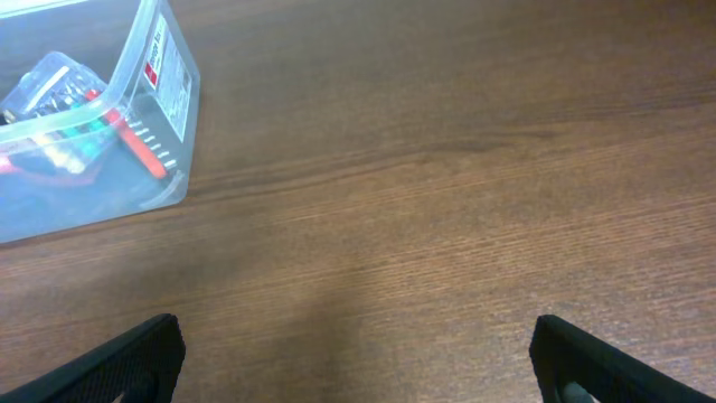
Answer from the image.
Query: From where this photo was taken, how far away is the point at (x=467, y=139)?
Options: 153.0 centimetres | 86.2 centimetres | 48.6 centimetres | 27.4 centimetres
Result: 27.4 centimetres
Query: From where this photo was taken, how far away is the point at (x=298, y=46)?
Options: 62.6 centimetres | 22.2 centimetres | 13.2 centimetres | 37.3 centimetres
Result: 37.3 centimetres
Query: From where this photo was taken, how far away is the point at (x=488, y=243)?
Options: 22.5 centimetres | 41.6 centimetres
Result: 22.5 centimetres
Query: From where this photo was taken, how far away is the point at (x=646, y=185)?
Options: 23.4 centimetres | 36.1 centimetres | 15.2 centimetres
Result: 23.4 centimetres
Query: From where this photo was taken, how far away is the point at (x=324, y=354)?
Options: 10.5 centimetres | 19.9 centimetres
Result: 19.9 centimetres
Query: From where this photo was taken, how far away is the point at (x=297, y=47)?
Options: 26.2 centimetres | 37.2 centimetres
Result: 37.2 centimetres
